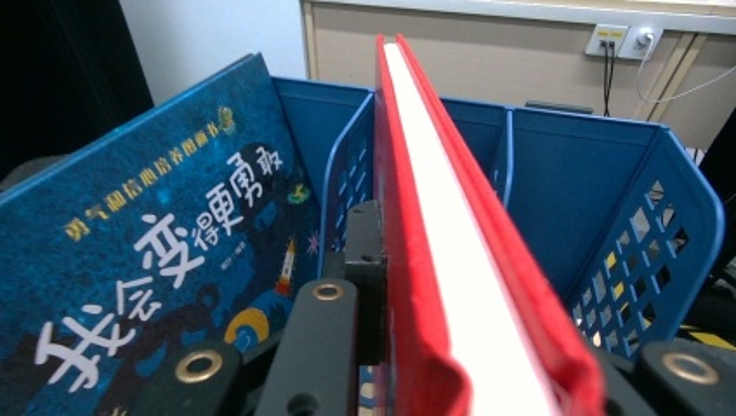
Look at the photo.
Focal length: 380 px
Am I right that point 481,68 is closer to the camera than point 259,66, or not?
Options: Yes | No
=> No
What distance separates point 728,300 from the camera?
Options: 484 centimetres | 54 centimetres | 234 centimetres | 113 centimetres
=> 113 centimetres
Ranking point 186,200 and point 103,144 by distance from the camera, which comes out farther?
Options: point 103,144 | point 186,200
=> point 186,200
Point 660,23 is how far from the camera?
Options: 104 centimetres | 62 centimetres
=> 104 centimetres
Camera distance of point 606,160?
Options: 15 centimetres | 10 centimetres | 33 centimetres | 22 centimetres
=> 22 centimetres
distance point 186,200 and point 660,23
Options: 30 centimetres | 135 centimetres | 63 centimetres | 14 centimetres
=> 135 centimetres
